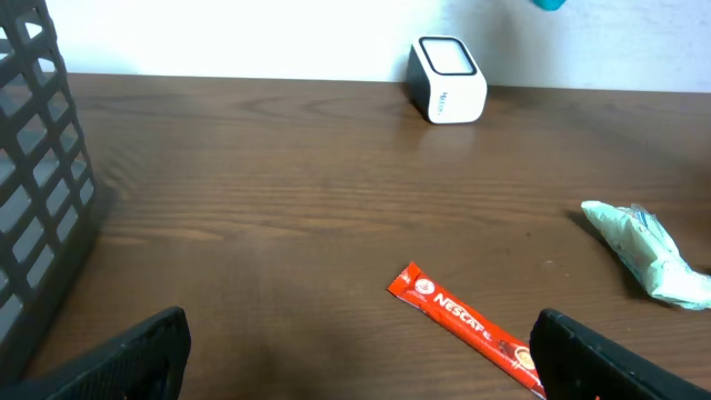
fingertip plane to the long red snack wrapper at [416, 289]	15.0 cm.
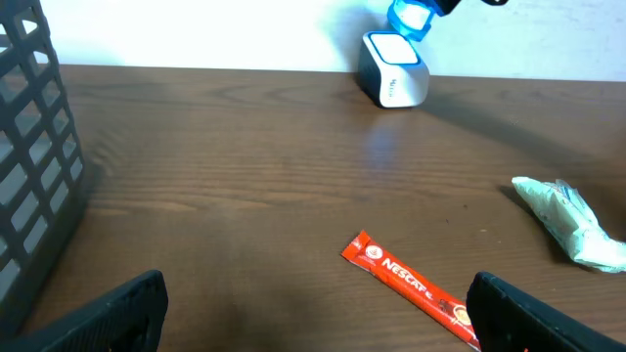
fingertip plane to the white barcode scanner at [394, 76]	43.2 cm.
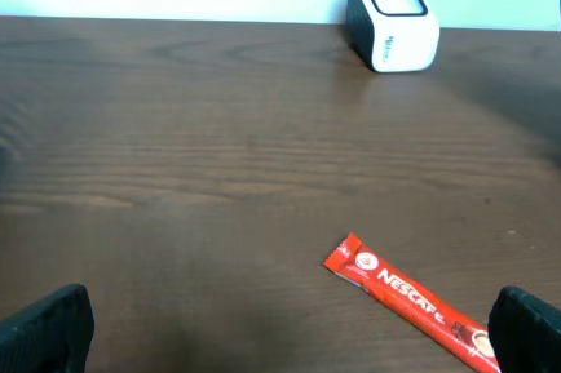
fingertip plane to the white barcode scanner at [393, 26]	43.0 cm.
